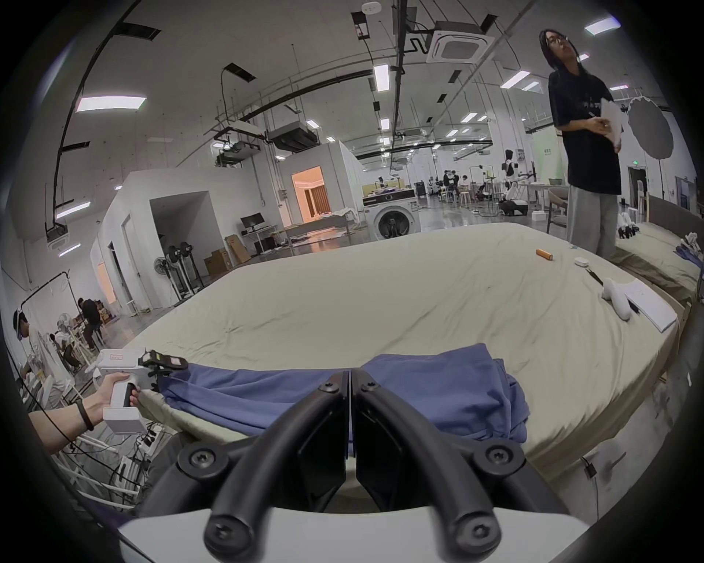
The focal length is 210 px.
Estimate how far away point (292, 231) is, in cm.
243.2
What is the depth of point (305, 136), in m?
5.318
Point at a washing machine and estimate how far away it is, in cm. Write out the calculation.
Location: (392, 212)
Opposite edges: (366, 219), (418, 209)
Apparent span = sqrt((418 - 366)**2 + (219 - 209)**2) = 53 px
Actual span ~ 59.4 cm
Depth = focal length * actual span / apparent span = 210 * 59.4 / 53 = 235.4 cm
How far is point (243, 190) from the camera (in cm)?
593.1
